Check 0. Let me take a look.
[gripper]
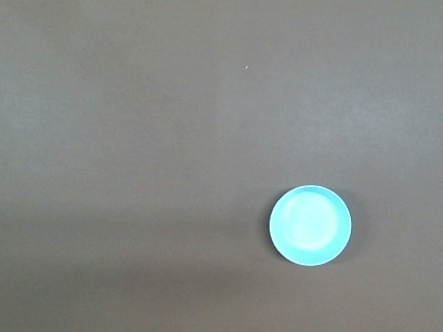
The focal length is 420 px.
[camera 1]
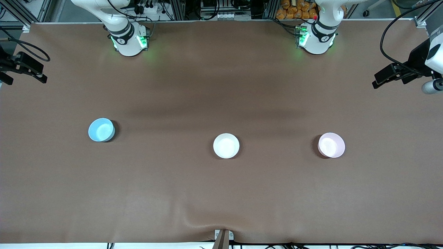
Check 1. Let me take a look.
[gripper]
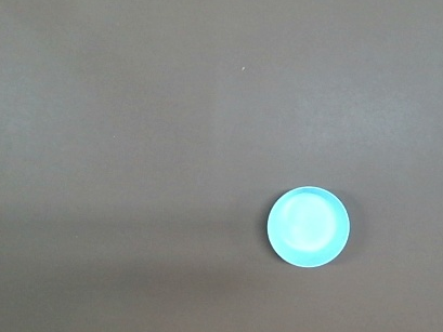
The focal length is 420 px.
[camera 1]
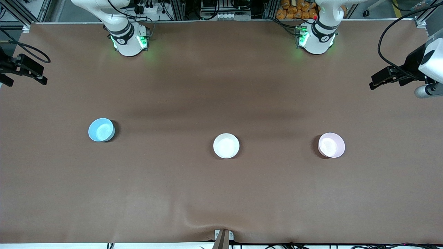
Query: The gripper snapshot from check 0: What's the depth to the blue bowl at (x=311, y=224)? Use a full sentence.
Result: Judging by eye, the blue bowl at (x=311, y=224) is 657 mm from the camera.
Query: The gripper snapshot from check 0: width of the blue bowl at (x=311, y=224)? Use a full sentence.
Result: The breadth of the blue bowl at (x=311, y=224) is about 124 mm.
